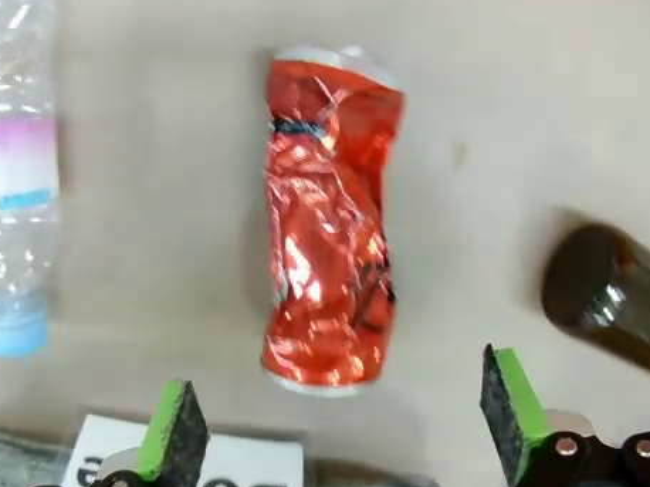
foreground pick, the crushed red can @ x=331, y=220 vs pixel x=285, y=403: The crushed red can @ x=331, y=220.
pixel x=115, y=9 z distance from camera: 19.4 centimeters.
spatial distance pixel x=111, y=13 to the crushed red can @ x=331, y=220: 13.2 centimeters.
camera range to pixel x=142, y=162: 21.0 centimeters.
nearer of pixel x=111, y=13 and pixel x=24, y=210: Pixel x=24, y=210.
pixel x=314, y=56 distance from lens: 16.6 centimeters.
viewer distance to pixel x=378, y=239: 19.0 centimeters.
